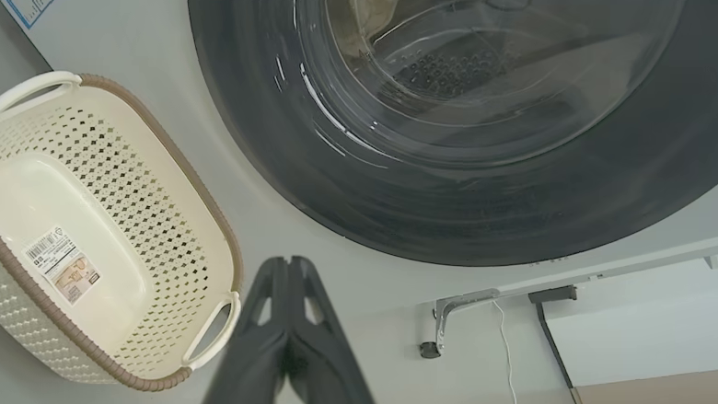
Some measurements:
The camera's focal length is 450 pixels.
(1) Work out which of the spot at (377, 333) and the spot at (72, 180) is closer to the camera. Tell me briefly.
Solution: The spot at (72, 180).
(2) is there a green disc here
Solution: No
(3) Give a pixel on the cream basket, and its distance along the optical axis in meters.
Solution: (2, 289), 0.31 m
